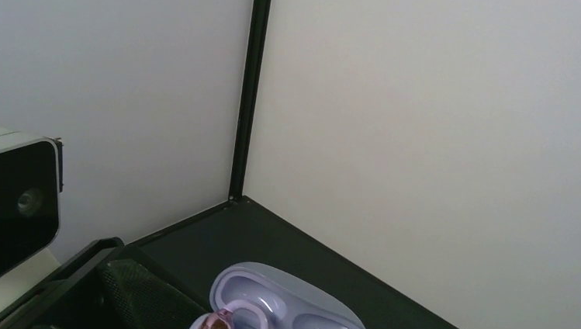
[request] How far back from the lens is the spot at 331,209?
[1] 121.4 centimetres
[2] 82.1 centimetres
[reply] 2
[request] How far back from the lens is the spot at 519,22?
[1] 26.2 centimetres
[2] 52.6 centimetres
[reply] 2
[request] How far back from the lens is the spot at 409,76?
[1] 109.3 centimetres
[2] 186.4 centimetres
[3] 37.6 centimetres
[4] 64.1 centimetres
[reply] 4
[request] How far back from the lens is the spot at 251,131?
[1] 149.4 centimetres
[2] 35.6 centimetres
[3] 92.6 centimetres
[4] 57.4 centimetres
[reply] 3
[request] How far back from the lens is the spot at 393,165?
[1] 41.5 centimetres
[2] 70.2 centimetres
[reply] 2
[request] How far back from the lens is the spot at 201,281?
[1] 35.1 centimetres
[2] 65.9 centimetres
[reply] 2
